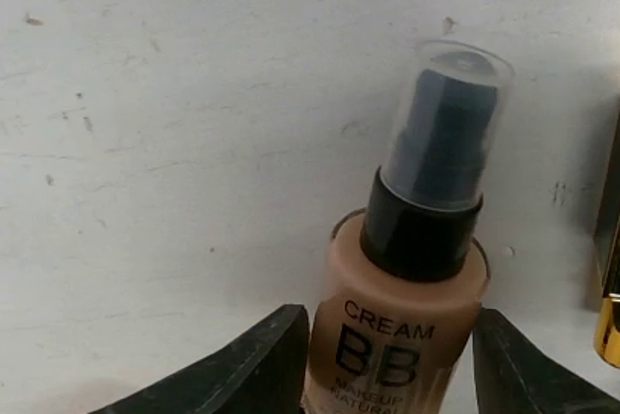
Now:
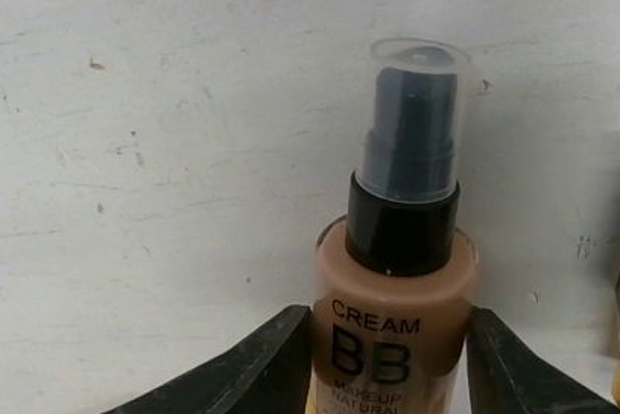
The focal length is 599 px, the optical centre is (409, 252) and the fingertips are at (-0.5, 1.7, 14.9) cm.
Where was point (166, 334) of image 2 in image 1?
[131, 313]
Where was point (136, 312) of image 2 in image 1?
[96, 292]
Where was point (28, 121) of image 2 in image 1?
out of view
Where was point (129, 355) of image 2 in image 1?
[93, 338]
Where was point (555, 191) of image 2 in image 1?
[528, 135]
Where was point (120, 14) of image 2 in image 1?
out of view
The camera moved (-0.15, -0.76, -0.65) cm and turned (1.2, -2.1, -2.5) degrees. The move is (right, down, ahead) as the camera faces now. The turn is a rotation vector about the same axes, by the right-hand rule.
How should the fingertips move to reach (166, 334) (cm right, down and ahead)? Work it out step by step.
Same point in image 1: (131, 313)
Lens distortion: small
With the camera's turn undone = (131, 313) rotated by (-1.2, 2.1, 2.5) degrees = (154, 313)
Parallax in y = 313 - 334 = -21 px
Pixels from centre = 313 - 252 = 61 px
Depth = (focal length * move down - pixels from centre * move ahead) / parallax = (599 * (-0.76) - 61 * (-0.65)) / (-21) = (-455.24 - (-39.65)) / (-21) = -415.59 / (-21) = 19.8 cm
Right of the camera = (x - centre x) * depth / focal length = (166 - 409) * 19.8 / 599 = -8.0 cm
Down from the camera = (y - centre y) * depth / focal length = (334 - 252) * 19.8 / 599 = 2.7 cm
Offset = (right, down, depth) - fingertips = (-8.0, 2.7, 19.8) - (-0.5, 1.7, 14.9) = (-7.5, 1.0, 4.9) cm
Is that point where the fingertips would close? no
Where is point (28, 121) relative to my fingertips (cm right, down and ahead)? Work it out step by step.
Same point in image 1: out of view, so can't triangulate
Depth ≈ 16.0 cm
Right of the camera ≈ -10.3 cm
Down from the camera ≈ -3.6 cm
Offset = (right, down, depth) - fingertips = (-10.3, -3.6, 16.0) - (-0.5, 1.7, 14.9) = (-9.8, -5.3, 1.1) cm
Is that point where the fingertips would close? no
